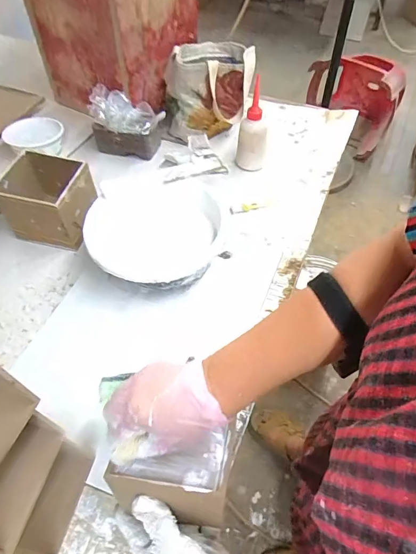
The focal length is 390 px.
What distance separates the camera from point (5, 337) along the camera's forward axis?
23.81 inches

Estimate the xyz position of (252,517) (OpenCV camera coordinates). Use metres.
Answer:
(0.124, 0.671, 1.011)

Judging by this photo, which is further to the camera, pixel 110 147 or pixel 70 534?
pixel 110 147

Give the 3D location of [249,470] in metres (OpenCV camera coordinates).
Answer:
(0.125, 0.571, 1.077)

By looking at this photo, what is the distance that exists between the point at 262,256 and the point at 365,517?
1.729 ft

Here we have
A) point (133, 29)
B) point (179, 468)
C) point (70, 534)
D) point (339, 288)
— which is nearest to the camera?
point (339, 288)

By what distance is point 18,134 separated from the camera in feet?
2.728

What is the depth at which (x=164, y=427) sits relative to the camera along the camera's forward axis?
12.34 inches

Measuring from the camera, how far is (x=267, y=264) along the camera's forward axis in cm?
66.7

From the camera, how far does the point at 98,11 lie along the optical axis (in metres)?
0.767

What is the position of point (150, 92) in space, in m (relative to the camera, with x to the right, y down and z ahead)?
(-0.122, -0.397, 0.889)

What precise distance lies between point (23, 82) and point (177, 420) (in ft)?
3.348

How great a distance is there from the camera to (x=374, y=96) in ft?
6.846

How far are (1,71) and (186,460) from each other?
111.2 centimetres

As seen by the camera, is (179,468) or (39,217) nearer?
(179,468)

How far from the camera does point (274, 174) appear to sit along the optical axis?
82.6 centimetres

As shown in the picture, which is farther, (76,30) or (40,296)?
(76,30)

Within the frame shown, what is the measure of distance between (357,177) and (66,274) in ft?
5.188

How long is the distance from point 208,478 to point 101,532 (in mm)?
179

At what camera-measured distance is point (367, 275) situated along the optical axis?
299 millimetres

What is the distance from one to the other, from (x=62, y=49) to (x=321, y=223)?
3.768ft

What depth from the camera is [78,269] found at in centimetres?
67.9

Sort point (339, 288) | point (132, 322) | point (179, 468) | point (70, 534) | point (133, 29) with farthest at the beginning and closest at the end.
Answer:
1. point (133, 29)
2. point (132, 322)
3. point (70, 534)
4. point (179, 468)
5. point (339, 288)
